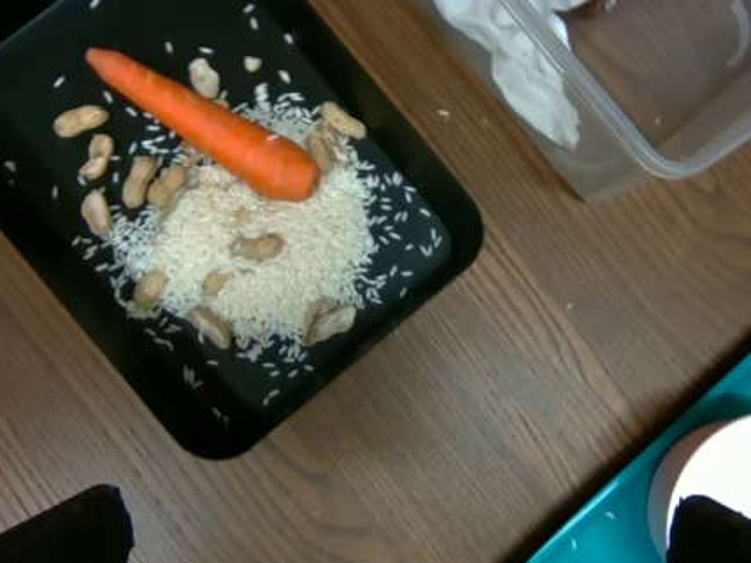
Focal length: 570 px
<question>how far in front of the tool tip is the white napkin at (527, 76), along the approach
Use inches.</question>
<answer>10.5</answer>
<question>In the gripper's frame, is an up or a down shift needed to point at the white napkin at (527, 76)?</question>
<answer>up</answer>
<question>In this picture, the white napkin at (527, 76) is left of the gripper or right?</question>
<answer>right</answer>
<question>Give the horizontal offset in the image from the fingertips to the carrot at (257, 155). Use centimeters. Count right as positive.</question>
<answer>-7.2</answer>
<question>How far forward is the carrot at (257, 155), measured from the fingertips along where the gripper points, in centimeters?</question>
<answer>21.9</answer>
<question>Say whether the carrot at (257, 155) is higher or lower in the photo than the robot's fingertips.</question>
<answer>higher</answer>
